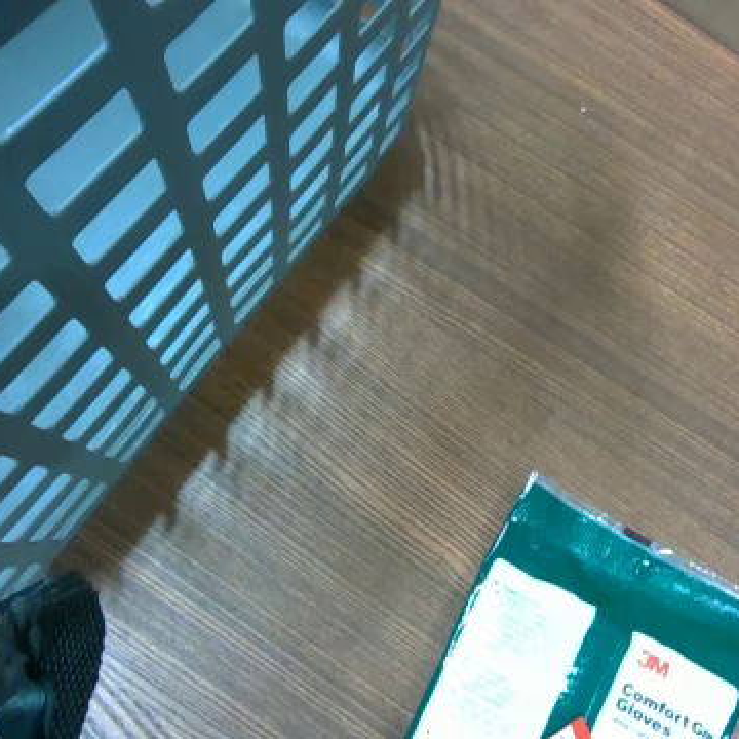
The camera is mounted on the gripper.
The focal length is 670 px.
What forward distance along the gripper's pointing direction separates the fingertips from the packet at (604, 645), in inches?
About 5.8 in

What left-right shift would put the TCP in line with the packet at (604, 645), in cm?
Right 7.1 cm

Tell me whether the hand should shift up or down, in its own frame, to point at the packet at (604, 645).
Down

